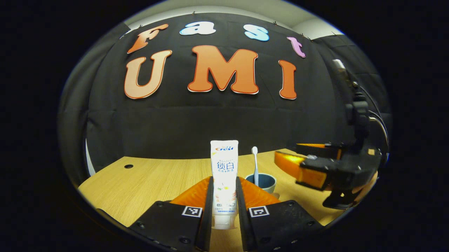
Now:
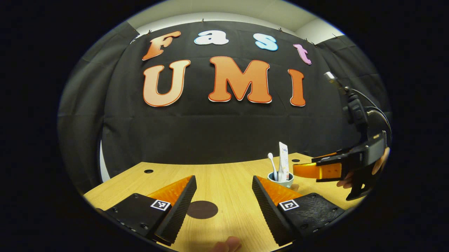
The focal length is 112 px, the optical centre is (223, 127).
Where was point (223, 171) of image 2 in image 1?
[203, 167]
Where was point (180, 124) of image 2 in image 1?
[158, 117]
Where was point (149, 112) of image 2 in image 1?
[130, 104]
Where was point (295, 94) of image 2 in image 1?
[286, 86]
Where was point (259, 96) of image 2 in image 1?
[243, 86]
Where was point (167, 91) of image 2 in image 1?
[146, 83]
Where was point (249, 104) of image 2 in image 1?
[233, 94]
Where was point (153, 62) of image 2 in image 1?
[137, 54]
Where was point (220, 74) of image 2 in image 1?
[201, 63]
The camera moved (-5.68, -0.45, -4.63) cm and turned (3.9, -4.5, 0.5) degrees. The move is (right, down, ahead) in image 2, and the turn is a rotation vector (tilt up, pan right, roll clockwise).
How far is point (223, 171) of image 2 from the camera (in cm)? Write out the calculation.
Match in image 1: (203, 167)
Lens distortion: too large to triangulate
Depth ~ 55.6 cm
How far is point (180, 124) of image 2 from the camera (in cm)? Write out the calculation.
Match in image 1: (158, 117)
Lens distortion: too large to triangulate
Depth ~ 59.4 cm
